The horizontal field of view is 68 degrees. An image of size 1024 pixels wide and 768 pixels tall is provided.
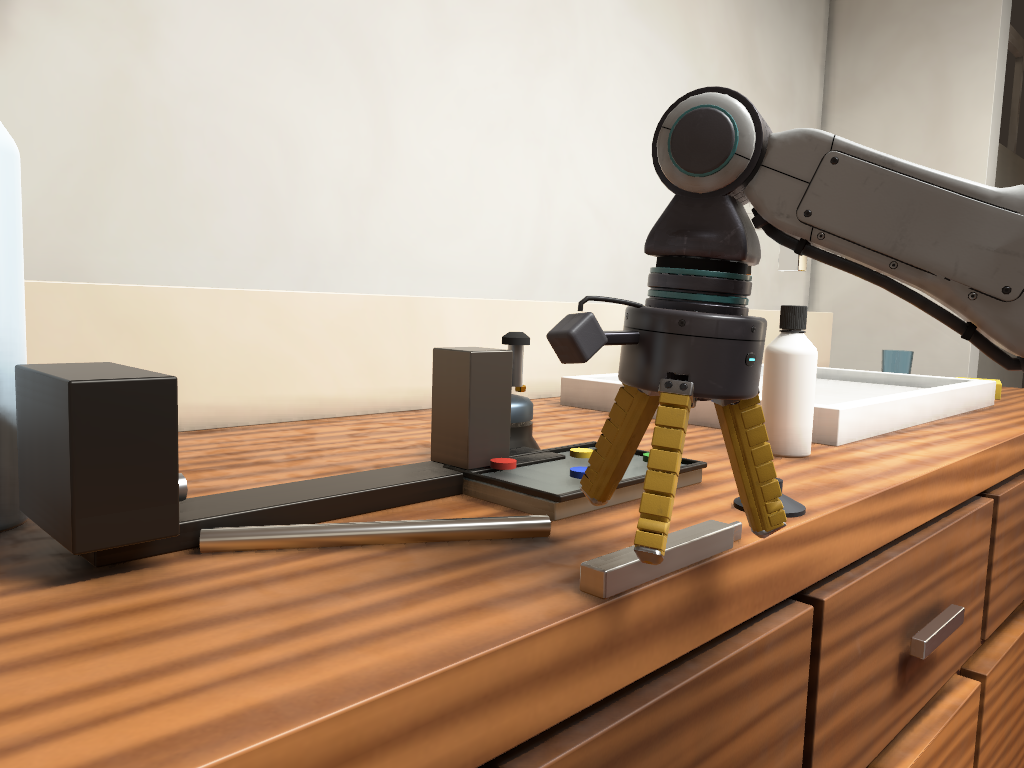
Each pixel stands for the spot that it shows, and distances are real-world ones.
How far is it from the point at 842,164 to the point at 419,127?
1118 millimetres

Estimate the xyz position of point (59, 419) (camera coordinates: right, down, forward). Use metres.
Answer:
(-0.259, 0.020, 0.439)

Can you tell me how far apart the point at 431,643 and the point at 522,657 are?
0.05 meters

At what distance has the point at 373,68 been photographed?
1.34 m

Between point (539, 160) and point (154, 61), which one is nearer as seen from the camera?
point (154, 61)

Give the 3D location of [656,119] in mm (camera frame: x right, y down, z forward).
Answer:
(365, -669, 1934)

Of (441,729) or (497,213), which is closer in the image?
(441,729)

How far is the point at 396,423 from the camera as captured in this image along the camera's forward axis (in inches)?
42.24

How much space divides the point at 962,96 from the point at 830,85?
416 mm

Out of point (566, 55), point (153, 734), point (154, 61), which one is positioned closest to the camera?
point (153, 734)

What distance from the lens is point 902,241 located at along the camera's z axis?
1.338 feet

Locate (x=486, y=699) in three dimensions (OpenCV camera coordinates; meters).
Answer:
(-0.013, 0.156, 0.379)

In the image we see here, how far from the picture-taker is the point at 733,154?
435mm

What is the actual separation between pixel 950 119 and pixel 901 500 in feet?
6.58

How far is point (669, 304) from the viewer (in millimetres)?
462

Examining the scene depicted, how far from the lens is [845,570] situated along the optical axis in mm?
724

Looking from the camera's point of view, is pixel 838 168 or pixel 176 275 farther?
pixel 176 275

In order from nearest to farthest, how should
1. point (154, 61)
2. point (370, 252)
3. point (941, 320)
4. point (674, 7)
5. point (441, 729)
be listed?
point (441, 729) < point (941, 320) < point (154, 61) < point (370, 252) < point (674, 7)

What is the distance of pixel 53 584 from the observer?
1.454ft

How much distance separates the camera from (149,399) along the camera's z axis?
1.490 ft

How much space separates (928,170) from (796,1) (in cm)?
236.5

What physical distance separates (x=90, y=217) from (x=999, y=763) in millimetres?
1603

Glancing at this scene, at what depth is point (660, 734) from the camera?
0.48m
